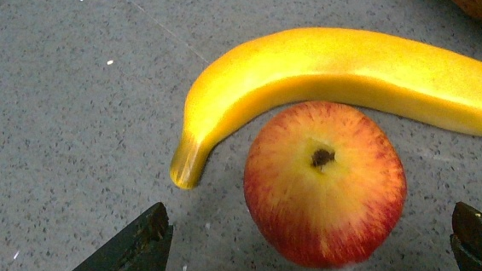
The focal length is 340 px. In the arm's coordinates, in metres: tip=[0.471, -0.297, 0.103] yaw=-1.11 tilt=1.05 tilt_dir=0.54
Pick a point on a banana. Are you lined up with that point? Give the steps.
Banana: at (341, 76)
Going straight down, the gripper lands at: (304, 225)
Offset right in the picture: about 0.021 m
Offset up in the picture: about 0.083 m
Picture right, in the arm's axes = (cos(yaw), sin(yaw)) = (cos(-1.11), sin(-1.11)) = (0.445, -0.896)
Picture up, in the arm's axes = (-sin(yaw), cos(yaw)) = (0.896, 0.445)
Move = offset right * picture right + offset up * picture up = 0.021 * (0.445, -0.896) + 0.083 * (0.896, 0.445) = (0.084, 0.018) m
New position = tip + move = (0.471, -0.297) + (0.084, 0.018) = (0.555, -0.279) m
Length of the move = sqrt(0.084^2 + 0.018^2) = 0.086 m
Lined up (within 0.02 m)? 0.086 >= 0.02, so no
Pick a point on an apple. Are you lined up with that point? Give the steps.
Apple: at (324, 183)
Going straight down, the gripper lands at: (304, 225)
Offset right in the picture: about 0.008 m
Offset up in the picture: about 0.015 m
Picture right, in the arm's axes = (cos(yaw), sin(yaw)) = (cos(-1.11), sin(-1.11)) = (0.445, -0.896)
Picture up, in the arm's axes = (-sin(yaw), cos(yaw)) = (0.896, 0.445)
Move = offset right * picture right + offset up * picture up = 0.008 * (0.445, -0.896) + 0.015 * (0.896, 0.445) = (0.017, 0.000) m
New position = tip + move = (0.471, -0.297) + (0.017, 0.000) = (0.488, -0.297) m
Length of the move = sqrt(0.017^2 + 0.000^2) = 0.017 m
Lined up (within 0.02 m)? 0.017 < 0.02, so yes
